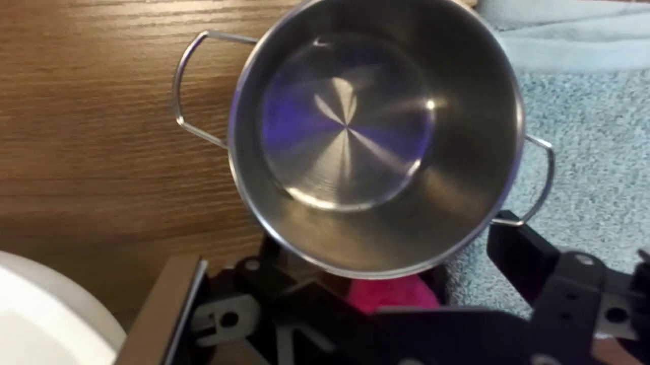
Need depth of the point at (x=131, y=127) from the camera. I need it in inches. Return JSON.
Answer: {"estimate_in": 7.2}
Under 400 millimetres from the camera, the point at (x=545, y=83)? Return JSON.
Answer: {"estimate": true}
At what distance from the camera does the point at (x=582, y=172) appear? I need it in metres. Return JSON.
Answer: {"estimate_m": 0.173}
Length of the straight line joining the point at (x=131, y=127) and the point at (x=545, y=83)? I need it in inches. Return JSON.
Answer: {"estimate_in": 7.6}
